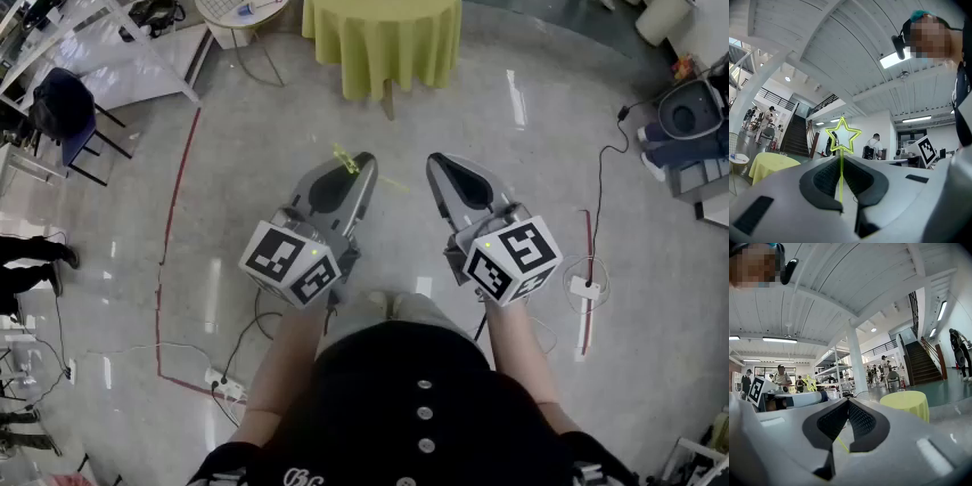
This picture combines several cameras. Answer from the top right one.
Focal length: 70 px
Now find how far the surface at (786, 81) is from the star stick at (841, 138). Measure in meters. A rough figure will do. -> 7.4 m or so.
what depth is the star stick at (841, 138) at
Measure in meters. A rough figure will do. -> Close to 3.7 m.
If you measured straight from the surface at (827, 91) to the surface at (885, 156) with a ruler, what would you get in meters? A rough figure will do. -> Roughly 7.1 m in a straight line.
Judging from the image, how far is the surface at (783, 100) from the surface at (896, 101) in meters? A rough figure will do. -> Estimated: 8.0 m.
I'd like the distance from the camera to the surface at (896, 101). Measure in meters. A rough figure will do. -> Around 2.3 m.
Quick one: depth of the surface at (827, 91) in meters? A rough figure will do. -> Estimated at 6.7 m.
